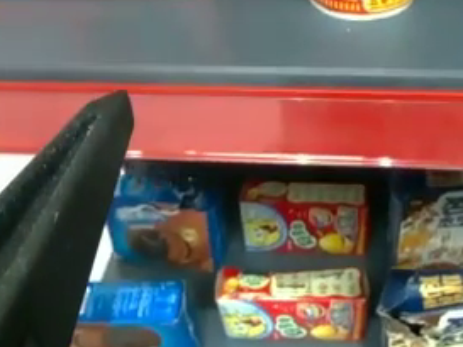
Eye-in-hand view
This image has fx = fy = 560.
- If you ran np.flipud on the photo, which side would the red pack near [301, 215] appear on, right or left?
(1) left
(2) right
- 2
- Does a rightward nudge carry the red pack near [301, 215] toward the centre or away from the centre of the image?
(1) toward the centre
(2) away from the centre
- 2
